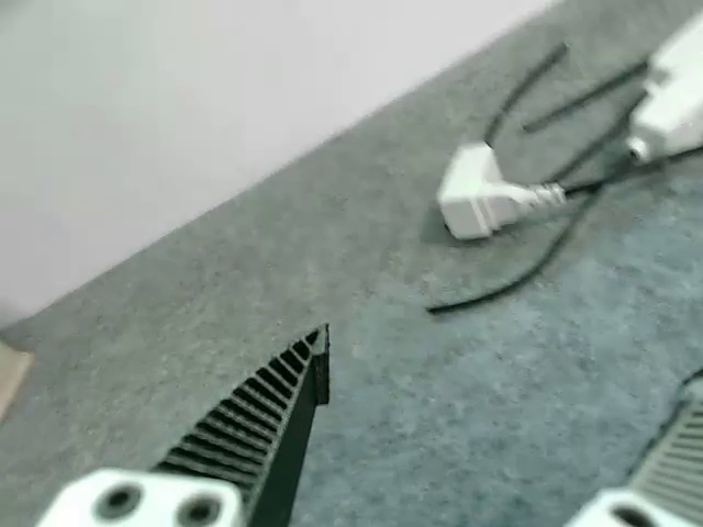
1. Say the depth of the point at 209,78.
39.9 centimeters.
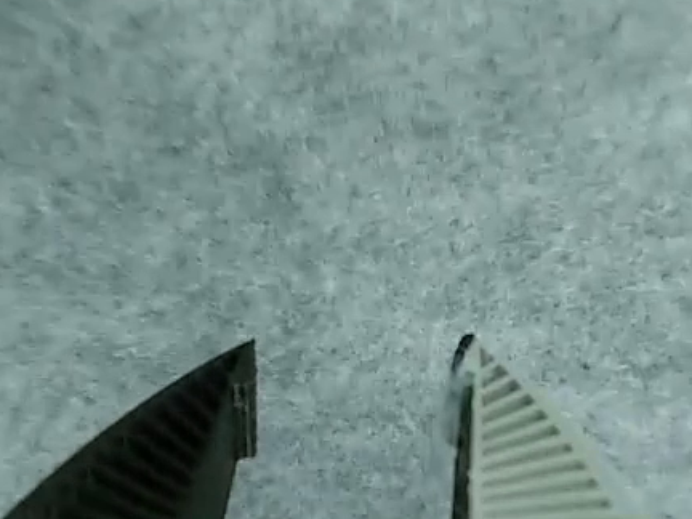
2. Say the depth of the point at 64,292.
16.9 centimeters.
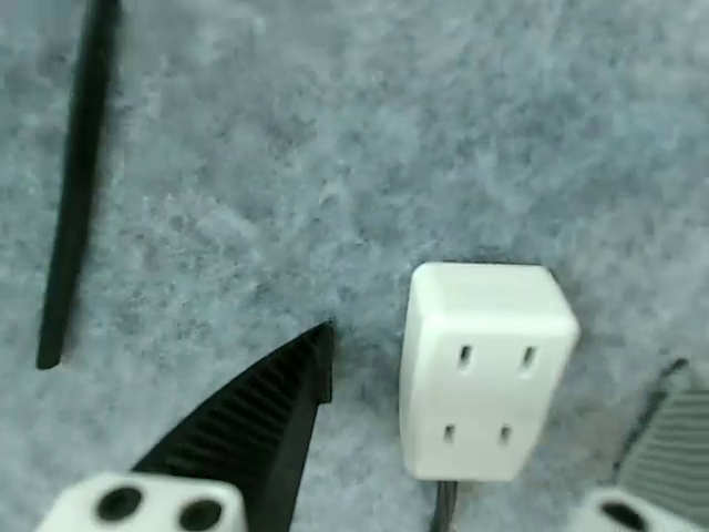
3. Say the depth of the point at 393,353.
11.7 centimeters.
